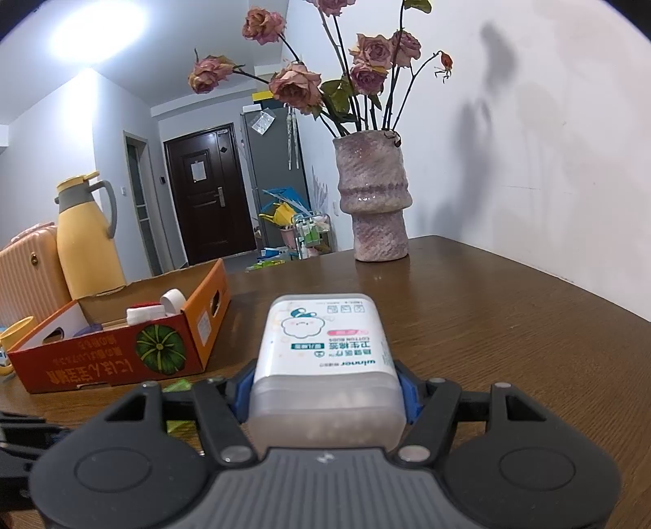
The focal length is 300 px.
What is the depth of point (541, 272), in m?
0.391
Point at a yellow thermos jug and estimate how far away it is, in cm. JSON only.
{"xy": [89, 258], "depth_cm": 47.2}
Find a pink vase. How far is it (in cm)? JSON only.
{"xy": [374, 184], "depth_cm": 49.5}
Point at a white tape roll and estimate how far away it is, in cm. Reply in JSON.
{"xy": [173, 300], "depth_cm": 42.6}
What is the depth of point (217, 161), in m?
4.222
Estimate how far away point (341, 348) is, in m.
0.123
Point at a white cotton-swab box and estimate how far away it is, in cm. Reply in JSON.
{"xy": [326, 386], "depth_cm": 10.6}
